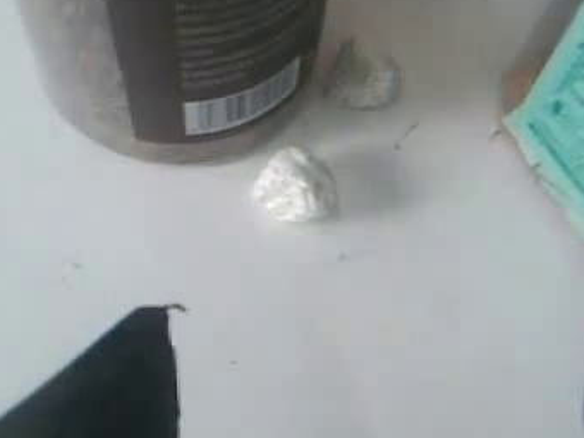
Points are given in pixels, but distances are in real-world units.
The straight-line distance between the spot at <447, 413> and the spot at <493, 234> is 48mm.
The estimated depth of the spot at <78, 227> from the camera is 205mm.
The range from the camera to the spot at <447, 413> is 193mm.
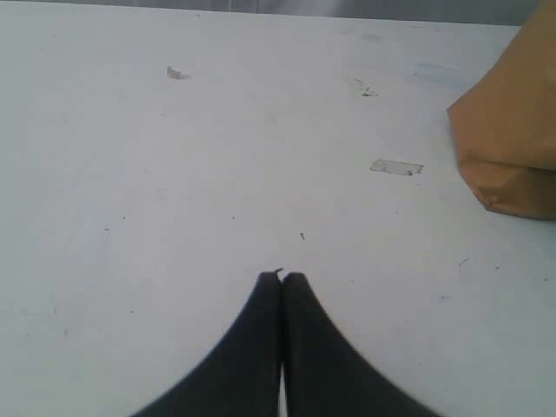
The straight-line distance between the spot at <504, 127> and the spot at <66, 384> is 350mm.
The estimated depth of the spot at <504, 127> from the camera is 346mm.
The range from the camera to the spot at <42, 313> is 254mm.
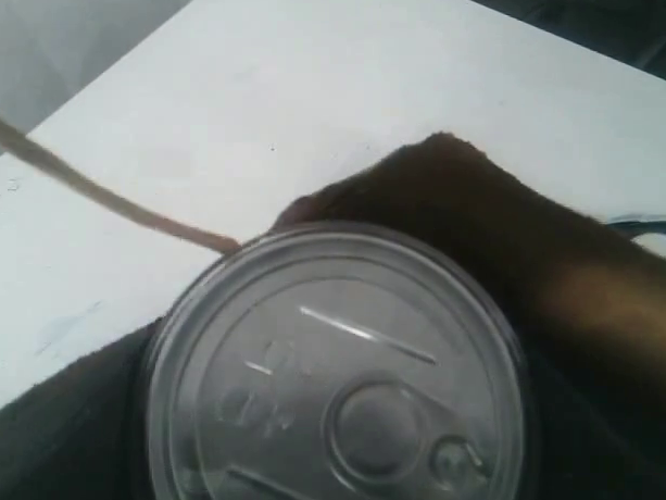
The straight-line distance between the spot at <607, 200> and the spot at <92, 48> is 546mm.
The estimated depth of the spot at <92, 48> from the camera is 578mm.
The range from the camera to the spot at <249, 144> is 501mm.
